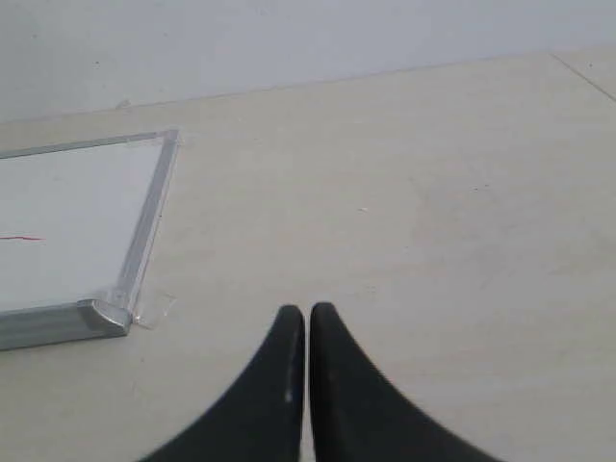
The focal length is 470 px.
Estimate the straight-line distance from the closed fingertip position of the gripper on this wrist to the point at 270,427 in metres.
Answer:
0.05

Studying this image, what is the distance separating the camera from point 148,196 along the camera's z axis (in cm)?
47.7

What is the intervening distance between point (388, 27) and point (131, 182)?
378mm

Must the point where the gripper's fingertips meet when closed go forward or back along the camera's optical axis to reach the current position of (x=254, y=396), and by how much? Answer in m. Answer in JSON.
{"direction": "back", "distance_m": 0.042}

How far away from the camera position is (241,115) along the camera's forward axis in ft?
2.00

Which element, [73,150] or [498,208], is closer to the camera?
[498,208]

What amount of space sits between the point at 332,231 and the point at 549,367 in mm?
188

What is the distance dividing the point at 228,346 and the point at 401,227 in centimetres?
17.3

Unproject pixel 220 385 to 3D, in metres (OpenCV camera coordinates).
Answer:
(-0.054, 0.110, 0.300)

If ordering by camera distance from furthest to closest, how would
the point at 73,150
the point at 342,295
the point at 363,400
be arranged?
the point at 73,150 > the point at 342,295 > the point at 363,400

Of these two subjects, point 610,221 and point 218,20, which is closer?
point 610,221

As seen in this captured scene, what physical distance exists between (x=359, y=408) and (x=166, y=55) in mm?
637

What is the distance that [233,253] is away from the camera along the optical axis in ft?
1.30

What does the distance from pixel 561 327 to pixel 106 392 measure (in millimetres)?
293

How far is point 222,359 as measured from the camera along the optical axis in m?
0.32

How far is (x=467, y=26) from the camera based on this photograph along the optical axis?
627 mm

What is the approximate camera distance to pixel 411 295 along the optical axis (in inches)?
13.42

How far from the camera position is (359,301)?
0.34 m

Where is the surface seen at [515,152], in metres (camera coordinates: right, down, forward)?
(0.206, -0.058, 0.472)

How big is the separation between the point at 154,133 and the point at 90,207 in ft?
0.50

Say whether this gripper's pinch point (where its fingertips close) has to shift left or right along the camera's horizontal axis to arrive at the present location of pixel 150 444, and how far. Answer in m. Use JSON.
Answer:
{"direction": "left", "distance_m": 0.091}

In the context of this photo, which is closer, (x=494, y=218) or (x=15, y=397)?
(x=15, y=397)

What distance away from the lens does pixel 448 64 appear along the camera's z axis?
660mm

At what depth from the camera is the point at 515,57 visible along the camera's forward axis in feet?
2.16

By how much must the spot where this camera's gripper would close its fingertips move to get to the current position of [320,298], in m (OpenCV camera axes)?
(0.009, 0.031, 0.228)

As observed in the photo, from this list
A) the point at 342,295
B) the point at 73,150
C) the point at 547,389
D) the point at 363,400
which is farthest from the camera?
the point at 73,150

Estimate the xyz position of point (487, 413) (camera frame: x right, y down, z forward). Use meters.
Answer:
(0.101, 0.113, 0.267)
